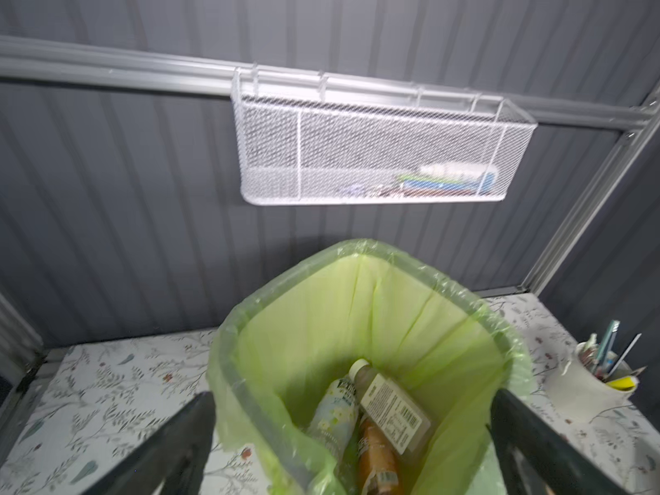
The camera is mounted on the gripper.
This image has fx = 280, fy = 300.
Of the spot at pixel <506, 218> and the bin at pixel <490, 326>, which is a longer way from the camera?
The spot at pixel <506, 218>

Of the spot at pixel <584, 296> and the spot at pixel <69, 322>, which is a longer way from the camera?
The spot at pixel <584, 296>

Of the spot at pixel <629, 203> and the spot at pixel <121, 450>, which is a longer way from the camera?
The spot at pixel <629, 203>

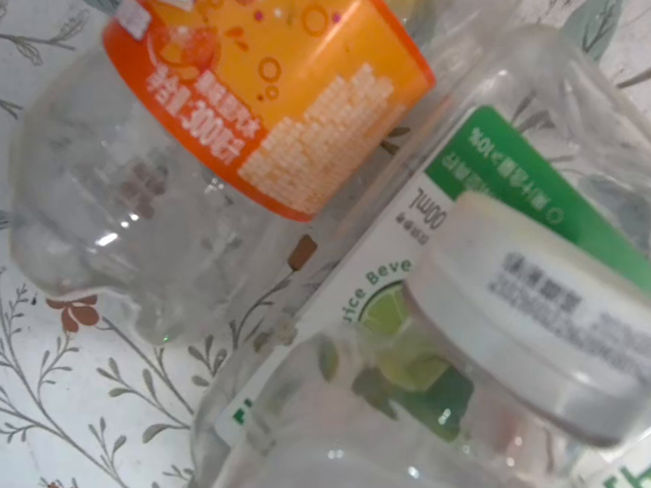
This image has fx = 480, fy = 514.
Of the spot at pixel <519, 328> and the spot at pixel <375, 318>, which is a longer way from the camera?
The spot at pixel <375, 318>

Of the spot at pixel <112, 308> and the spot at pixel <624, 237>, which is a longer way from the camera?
The spot at pixel <112, 308>

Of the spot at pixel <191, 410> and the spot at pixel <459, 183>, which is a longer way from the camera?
The spot at pixel <191, 410>

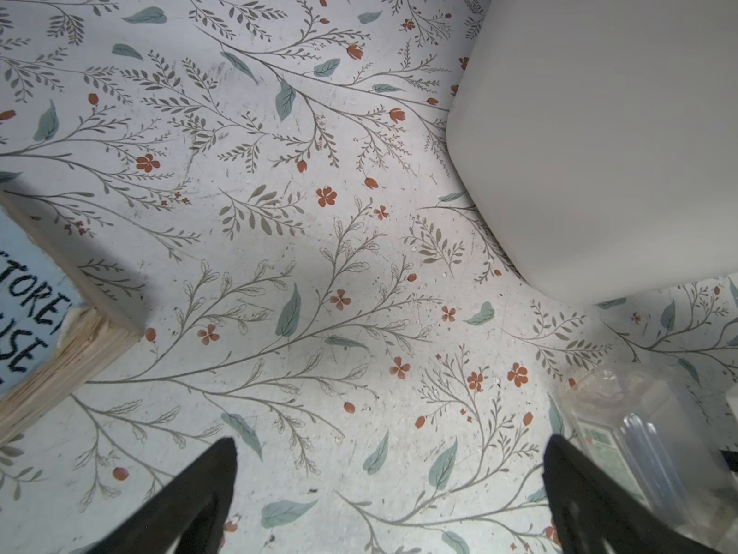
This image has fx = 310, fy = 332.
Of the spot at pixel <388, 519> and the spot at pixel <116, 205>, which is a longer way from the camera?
The spot at pixel <116, 205>

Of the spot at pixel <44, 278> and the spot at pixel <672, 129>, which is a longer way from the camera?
The spot at pixel <44, 278>

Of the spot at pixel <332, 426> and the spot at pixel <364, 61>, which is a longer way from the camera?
The spot at pixel <364, 61>

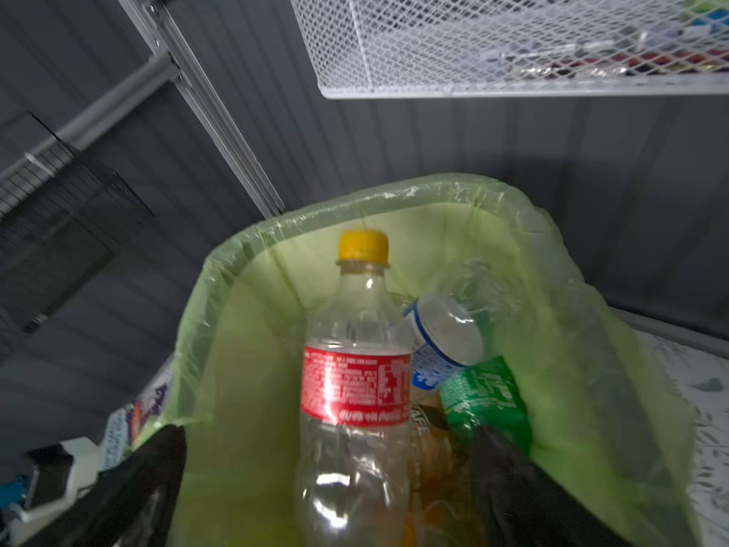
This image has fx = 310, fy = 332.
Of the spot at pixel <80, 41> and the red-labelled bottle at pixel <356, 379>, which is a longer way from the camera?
The spot at pixel <80, 41>

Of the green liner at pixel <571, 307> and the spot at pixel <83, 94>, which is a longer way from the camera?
The spot at pixel <83, 94>

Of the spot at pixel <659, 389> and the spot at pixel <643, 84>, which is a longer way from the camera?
The spot at pixel <643, 84>

